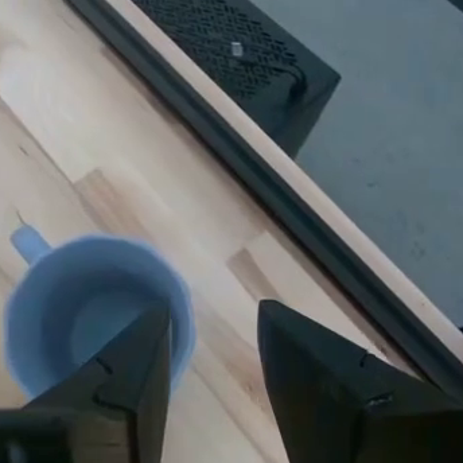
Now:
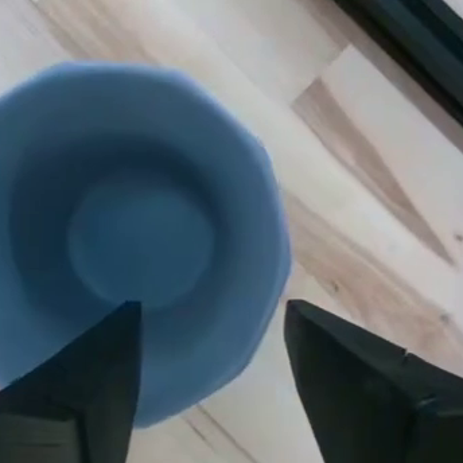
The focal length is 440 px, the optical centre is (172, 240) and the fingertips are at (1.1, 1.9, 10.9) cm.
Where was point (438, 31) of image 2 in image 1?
[316, 231]
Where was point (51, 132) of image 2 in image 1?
[82, 265]
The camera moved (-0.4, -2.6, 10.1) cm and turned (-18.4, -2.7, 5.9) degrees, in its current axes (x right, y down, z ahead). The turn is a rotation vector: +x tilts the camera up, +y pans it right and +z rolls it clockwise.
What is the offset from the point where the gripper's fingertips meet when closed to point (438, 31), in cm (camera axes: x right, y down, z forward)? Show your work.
Match in image 1: (316, 231)
Lens distortion: small
Without the rotation = (316, 231) rotated by (18.4, 2.7, -5.9) degrees = (341, 65)
Disparity in x = 341 - 438 = -97 px
Pixels from centre = 341 - 172 = 169 px
Depth = (focal length * move right - pixels from centre * move ahead) / disparity = (440 * (-0.4) - 169 * 10.1) / (-97) = (-176 - 1706.9) / (-97) = -1882.9 / (-97) = 19.4 cm
Right of the camera ≈ 11.8 cm
Down from the camera ≈ -9.4 cm
From the fingertips = (right, down, depth) - fingertips = (11.8, -9.4, 19.4) - (1.1, 1.9, 10.9) = (10.7, -11.3, 8.5) cm
Between the fingers? no
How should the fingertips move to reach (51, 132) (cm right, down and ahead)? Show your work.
Match in image 1: (82, 265)
Lens distortion: small
Without the rotation = (82, 265) rotated by (18.4, 2.7, -5.9) degrees = (97, 130)
Disparity in x = 97 - 51 = 46 px
Pixels from centre = 97 - 172 = -75 px
Depth = (focal length * move right - pixels from centre * move ahead) / disparity = (440 * (-0.4) - (-75) * 10.1) / 46 = (-176 - (-757.5)) / 46 = 581.5 / 46 = 12.6 cm
Right of the camera = (x - centre x) * depth / focal length = (51 - 172) * 12.6 / 440 = -3.5 cm
Down from the camera = (y - centre y) * depth / focal length = (132 - 240) * 12.6 / 440 = -3.1 cm
From the fingertips = (right, down, depth) - fingertips = (-3.5, -3.1, 12.6) - (1.1, 1.9, 10.9) = (-4.6, -5.0, 1.7) cm
Between the fingers? no
